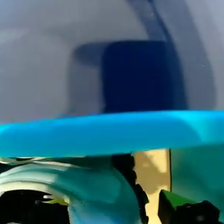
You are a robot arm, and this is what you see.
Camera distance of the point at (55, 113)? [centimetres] 17.5 centimetres
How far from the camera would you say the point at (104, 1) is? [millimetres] 193 millimetres
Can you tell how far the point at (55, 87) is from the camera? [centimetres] 17.9 centimetres
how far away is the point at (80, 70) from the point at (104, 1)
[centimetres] 11.9 centimetres
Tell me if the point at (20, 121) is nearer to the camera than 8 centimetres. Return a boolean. False
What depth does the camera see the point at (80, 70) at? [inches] 7.1 inches
